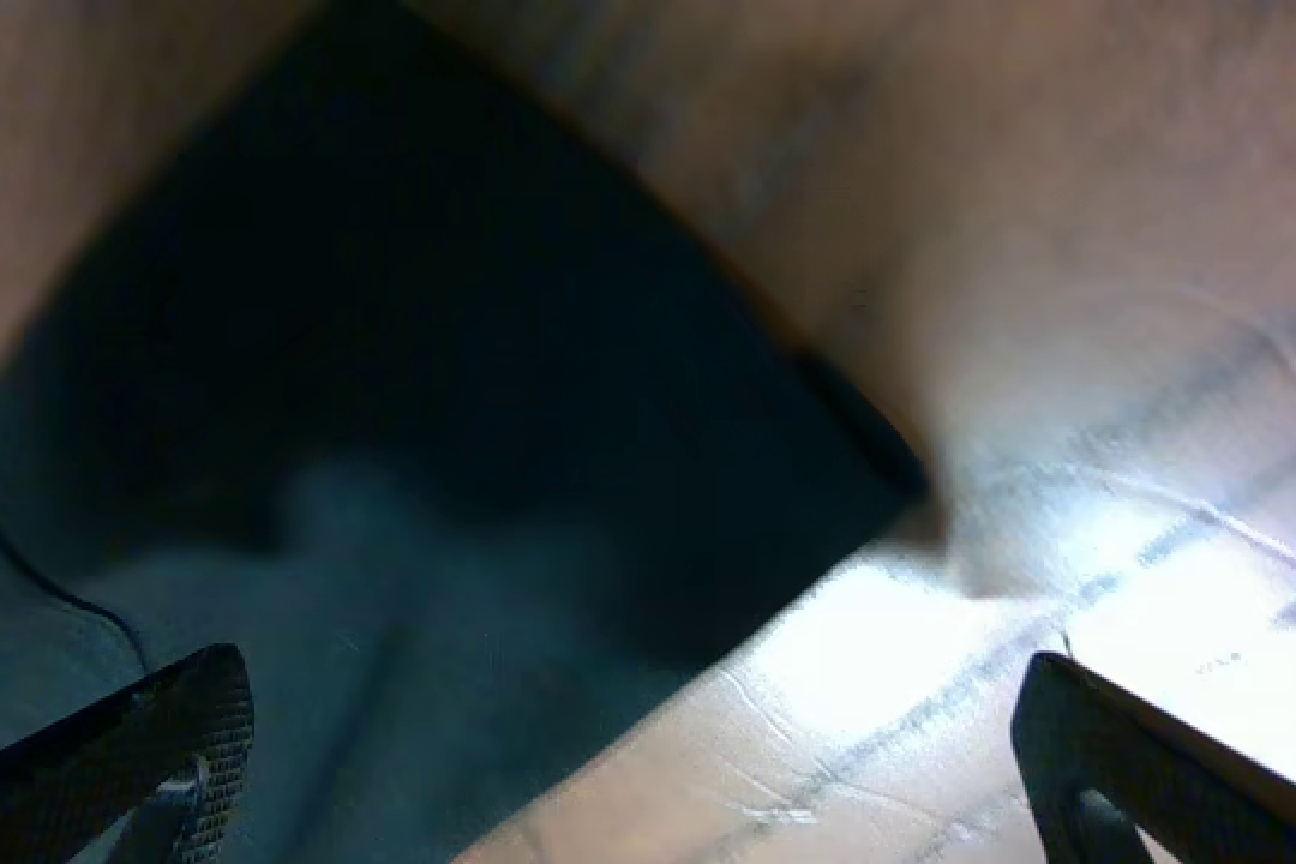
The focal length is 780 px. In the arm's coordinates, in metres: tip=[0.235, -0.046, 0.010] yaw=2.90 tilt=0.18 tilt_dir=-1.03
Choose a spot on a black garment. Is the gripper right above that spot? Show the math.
Black garment: pixel (402, 433)
Going straight down, the gripper lands at: (653, 605)
Offset right in the image ≈ -0.038 m
Offset up in the image ≈ 0.027 m
Image right, in the arm's axes = (cos(yaw), sin(yaw)) = (cos(2.90), sin(2.90)) = (-0.971, 0.239)
Image up, in the arm's axes = (-sin(yaw), cos(yaw)) = (-0.239, -0.971)
Move = offset right * image right + offset up * image up = -0.038 * (-0.971, 0.239) + 0.027 * (-0.239, -0.971) = (0.030, -0.035) m
Target = tip + move = (0.235, -0.046) + (0.030, -0.035) = (0.265, -0.081) m
Distance to move = sqrt(0.030^2 + (-0.035)^2) = 0.046 m
Lined up (within 0.02 m)? 0.046 >= 0.02, so no
